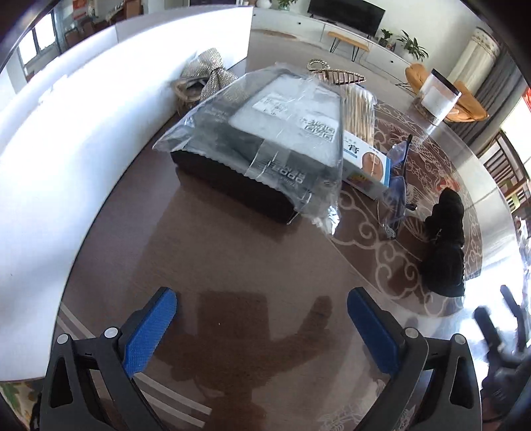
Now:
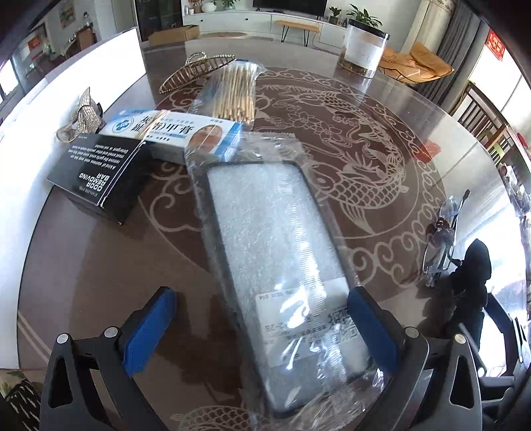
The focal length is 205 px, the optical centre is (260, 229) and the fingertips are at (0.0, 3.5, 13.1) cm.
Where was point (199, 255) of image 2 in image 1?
[365, 270]
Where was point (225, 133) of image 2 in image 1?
[384, 165]
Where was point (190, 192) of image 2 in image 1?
[353, 210]
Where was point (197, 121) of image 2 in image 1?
[359, 143]
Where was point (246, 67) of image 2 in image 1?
[364, 94]
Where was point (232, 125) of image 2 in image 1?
[385, 159]
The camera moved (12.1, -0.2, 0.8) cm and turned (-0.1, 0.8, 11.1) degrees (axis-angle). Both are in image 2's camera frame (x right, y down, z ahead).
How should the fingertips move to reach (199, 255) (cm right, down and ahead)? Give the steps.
Match in image 1: (365, 270)
Lens distortion: too large to triangulate
Depth ≈ 12.8 cm
Right of the camera ≈ -4.0 cm
Down from the camera ≈ 1.7 cm
From the fingertips = (right, down, depth) - fingertips = (-4.0, 1.7, 12.8) - (0.0, 3.5, 13.1) = (-4.0, -1.8, -0.3) cm
Between the fingers? maybe
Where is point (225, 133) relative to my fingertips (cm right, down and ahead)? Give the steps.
Match in image 1: (384, 165)
Lens distortion: too large to triangulate
Depth ≈ 14.2 cm
Right of the camera ≈ -2.6 cm
Down from the camera ≈ -7.4 cm
From the fingertips = (right, down, depth) - fingertips = (-2.6, -7.4, 14.2) - (0.0, 3.5, 13.1) = (-2.6, -10.9, 1.1) cm
Between the fingers? no
